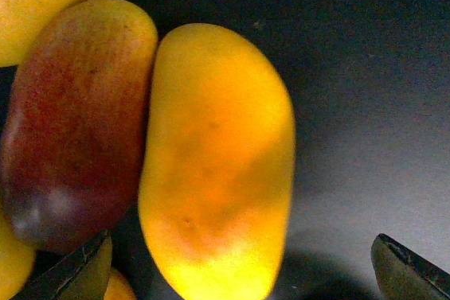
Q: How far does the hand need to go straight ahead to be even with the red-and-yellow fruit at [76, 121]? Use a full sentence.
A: Ignoring sideways offset, the red-and-yellow fruit at [76, 121] is ahead of the fingertips along the gripper's pointing direction by 3.7 cm.
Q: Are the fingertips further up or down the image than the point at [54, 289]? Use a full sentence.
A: In the image, the fingertips appear further up.
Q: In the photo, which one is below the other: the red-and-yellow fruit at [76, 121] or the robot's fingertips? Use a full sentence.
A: In the photo, the robot's fingertips are below the red-and-yellow fruit at [76, 121].
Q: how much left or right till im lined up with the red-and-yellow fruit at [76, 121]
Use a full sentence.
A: The lateral move that lines the hand up with the red-and-yellow fruit at [76, 121] is 6.1 cm left.
